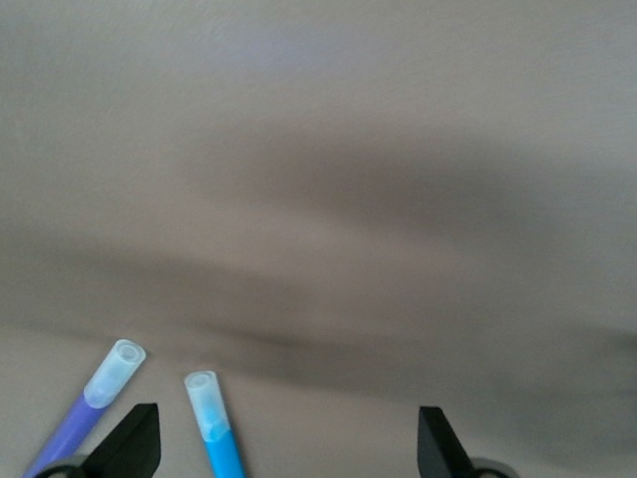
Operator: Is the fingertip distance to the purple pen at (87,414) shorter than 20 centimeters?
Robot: yep
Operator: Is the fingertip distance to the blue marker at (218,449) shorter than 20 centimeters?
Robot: yep
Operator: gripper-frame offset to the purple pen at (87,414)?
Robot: left: 11.0 centimeters / down: 2.9 centimeters / forward: 6.0 centimeters
